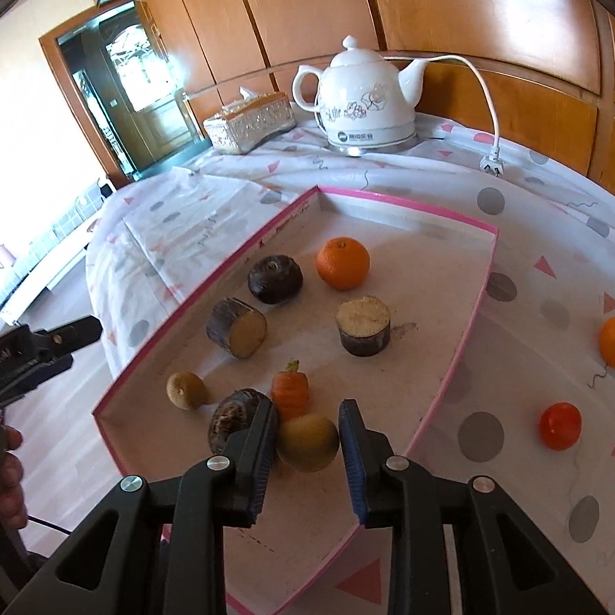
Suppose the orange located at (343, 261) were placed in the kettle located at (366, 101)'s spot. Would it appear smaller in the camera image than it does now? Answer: yes
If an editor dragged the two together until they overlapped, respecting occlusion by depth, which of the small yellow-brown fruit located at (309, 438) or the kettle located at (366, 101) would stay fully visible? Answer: the small yellow-brown fruit
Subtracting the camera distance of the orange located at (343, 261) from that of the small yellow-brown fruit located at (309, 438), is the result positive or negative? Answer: negative
